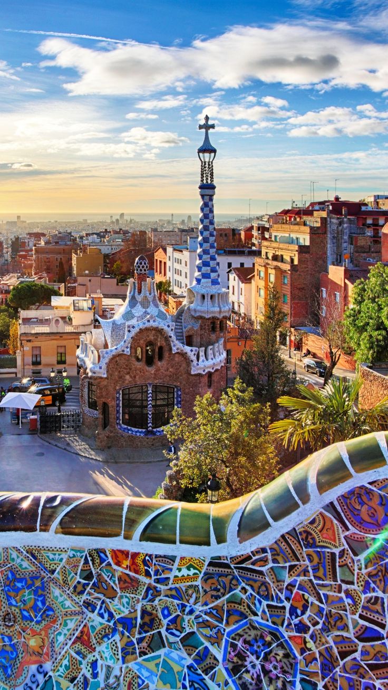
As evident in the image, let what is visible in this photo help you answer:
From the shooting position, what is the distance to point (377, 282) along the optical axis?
26.0 metres

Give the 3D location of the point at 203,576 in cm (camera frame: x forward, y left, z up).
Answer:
(517, -7, -182)

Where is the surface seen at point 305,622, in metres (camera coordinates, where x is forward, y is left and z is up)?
(4.97, -0.84, -2.09)

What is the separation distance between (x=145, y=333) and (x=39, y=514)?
50.1 ft

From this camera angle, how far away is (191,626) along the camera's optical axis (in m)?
5.16

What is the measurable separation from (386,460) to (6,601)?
10.6 feet

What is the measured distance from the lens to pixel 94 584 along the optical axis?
17.3 ft

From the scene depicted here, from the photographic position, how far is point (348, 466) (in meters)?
4.91

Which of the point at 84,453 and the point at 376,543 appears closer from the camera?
the point at 376,543

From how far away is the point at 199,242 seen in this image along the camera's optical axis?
23.1 meters

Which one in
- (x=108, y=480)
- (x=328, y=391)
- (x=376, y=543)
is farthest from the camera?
(x=108, y=480)

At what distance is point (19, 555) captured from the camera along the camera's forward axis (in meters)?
5.37

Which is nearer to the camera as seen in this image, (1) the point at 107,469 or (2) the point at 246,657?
(2) the point at 246,657

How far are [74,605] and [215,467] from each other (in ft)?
27.4

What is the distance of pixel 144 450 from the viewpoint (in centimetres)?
2083

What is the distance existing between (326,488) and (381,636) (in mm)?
1123

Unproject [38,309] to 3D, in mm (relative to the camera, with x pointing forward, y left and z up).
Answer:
(39188, 9237, 2086)

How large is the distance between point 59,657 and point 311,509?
2.37 metres

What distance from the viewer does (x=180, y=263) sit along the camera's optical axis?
2340 inches

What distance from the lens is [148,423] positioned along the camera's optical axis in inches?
830

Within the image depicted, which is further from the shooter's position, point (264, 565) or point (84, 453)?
point (84, 453)

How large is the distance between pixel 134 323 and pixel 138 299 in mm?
1339

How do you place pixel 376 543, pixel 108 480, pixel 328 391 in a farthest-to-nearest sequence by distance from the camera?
1. pixel 108 480
2. pixel 328 391
3. pixel 376 543
